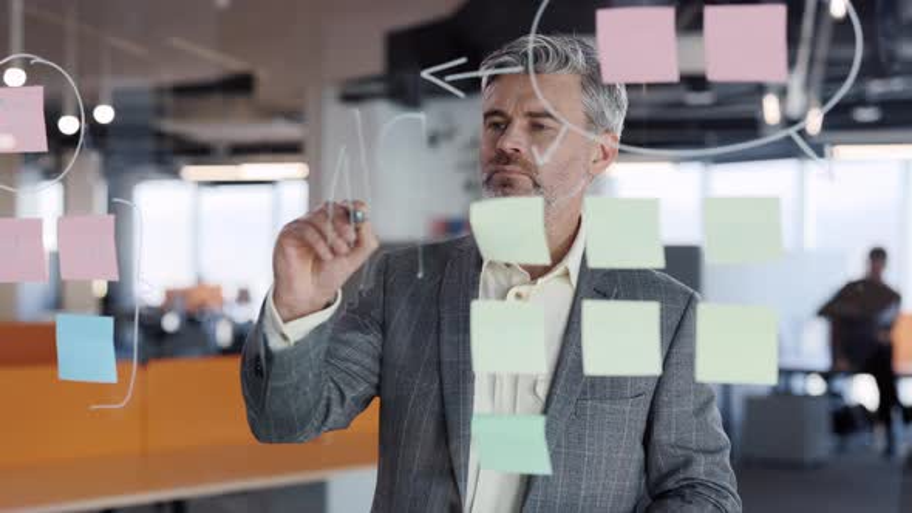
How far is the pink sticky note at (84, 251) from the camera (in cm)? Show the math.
Endpoints: (87, 215), (87, 280)
Actual size ≈ 10.4 cm
Size in pixels = 280 - 215 = 65 px
Focal length ≈ 1000 px
Distance from the camera = focal length · actual size / size in pixels = 1000 · 10.4 / 65 = 160.0 cm
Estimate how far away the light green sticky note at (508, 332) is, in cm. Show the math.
Endpoints: (470, 337), (544, 337)
Actual size ≈ 10.0 cm
Size in pixels = 544 - 470 = 74 px
Distance from the camera = focal length · actual size / size in pixels = 1000 · 10.0 / 74 = 135.1 cm
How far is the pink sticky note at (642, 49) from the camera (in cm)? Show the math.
Endpoints: (596, 43), (677, 43)
Actual size ≈ 10.5 cm
Size in pixels = 677 - 596 = 81 px
Distance from the camera = focal length · actual size / size in pixels = 1000 · 10.5 / 81 = 129.6 cm
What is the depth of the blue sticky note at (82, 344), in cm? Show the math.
Endpoints: (85, 314), (85, 382)
Actual size ≈ 10.9 cm
Size in pixels = 382 - 314 = 68 px
Distance from the camera = focal length · actual size / size in pixels = 1000 · 10.9 / 68 = 160.3 cm
